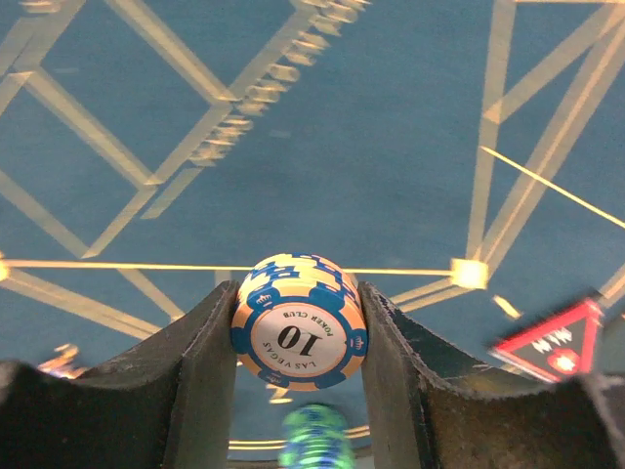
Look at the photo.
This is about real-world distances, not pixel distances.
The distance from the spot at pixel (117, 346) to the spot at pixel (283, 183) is 0.152 m.
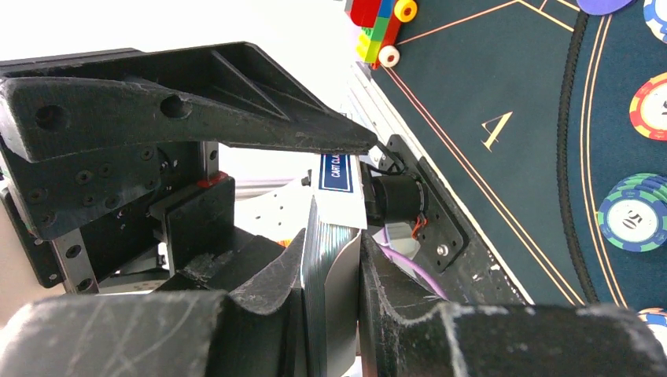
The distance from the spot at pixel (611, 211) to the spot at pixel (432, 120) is 0.236 m.
